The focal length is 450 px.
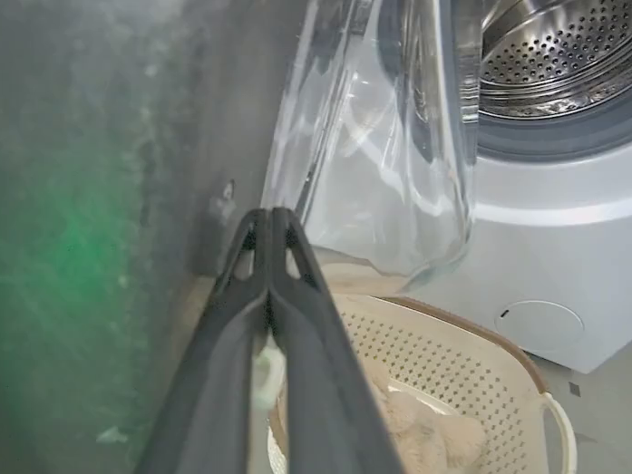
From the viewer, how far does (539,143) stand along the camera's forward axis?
52.1cm

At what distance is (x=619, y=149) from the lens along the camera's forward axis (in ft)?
1.632

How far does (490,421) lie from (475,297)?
168mm

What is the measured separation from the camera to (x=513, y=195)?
22.32 inches

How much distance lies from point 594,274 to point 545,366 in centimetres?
22.2

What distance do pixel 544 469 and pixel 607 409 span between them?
315 millimetres

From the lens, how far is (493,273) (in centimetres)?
63.7

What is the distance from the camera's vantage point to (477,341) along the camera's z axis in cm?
57.4

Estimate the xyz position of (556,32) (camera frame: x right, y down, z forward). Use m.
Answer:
(0.249, -0.213, 0.459)

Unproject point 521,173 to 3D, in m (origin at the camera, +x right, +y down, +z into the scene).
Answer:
(0.245, -0.077, 0.548)

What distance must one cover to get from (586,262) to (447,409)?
0.870ft

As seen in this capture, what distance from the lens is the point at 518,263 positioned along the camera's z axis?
61.4 cm

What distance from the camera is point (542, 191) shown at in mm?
553

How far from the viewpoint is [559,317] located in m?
0.655

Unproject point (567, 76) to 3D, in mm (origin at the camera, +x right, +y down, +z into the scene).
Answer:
(267, -171, 477)

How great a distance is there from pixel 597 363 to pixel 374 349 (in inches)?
13.51

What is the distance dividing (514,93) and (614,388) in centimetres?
52.7

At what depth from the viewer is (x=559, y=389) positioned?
718mm
